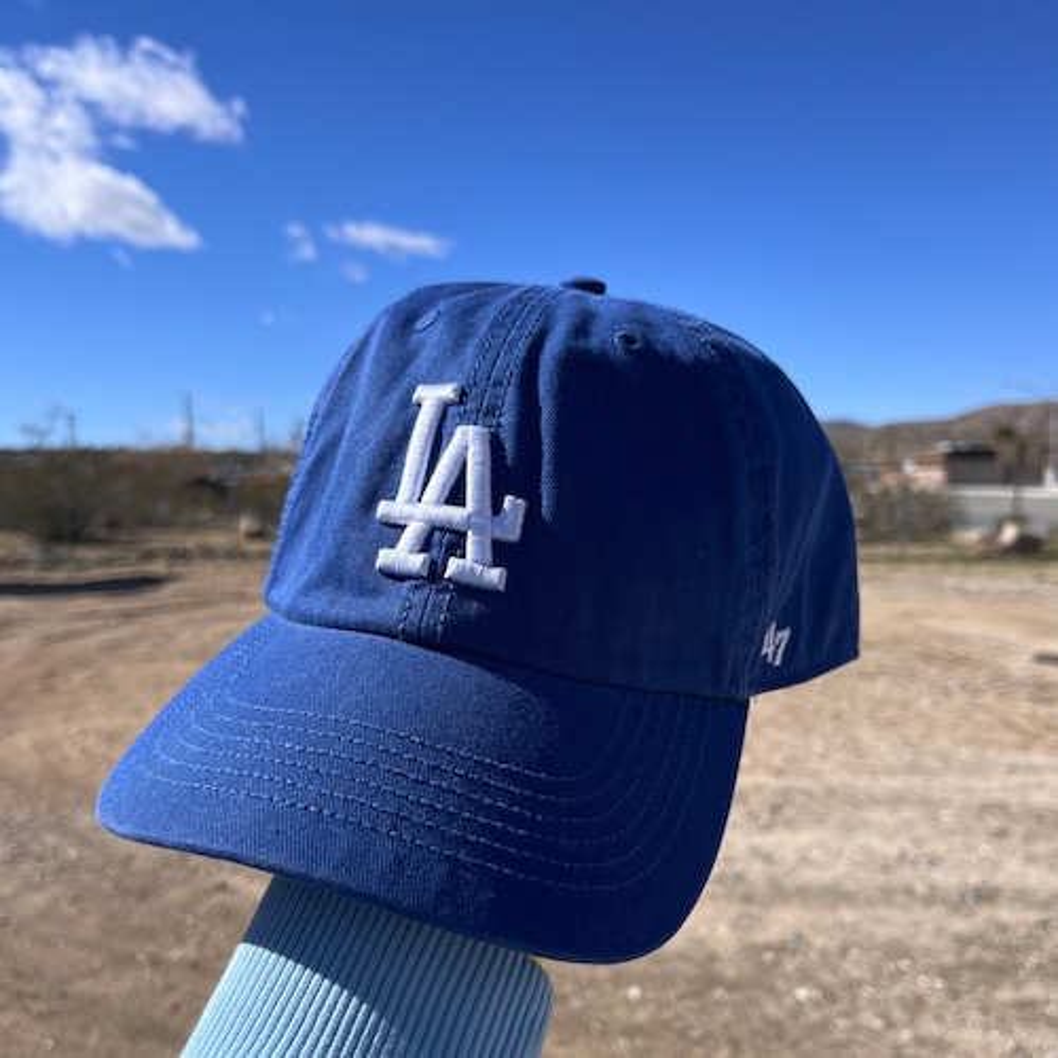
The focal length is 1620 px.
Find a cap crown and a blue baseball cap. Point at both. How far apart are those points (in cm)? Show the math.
Cap crown: pixel (572, 496), depth ≈ 49.5 cm
Blue baseball cap: pixel (517, 623), depth ≈ 49.2 cm
Offset across the image ≈ 4.2 cm
Depth offset = 49.5 − 49.2 = 0.3 cm
Distance = √(offset across the image² + depth offset²) = √(4.2² + 0.3²) = 4.2 cm
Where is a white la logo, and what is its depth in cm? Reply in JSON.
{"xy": [436, 491], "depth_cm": 49.7}
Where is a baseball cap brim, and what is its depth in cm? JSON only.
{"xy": [441, 786], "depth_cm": 47.4}
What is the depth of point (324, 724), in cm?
49.3
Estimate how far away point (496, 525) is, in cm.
49.0
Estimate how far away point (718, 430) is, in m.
0.523
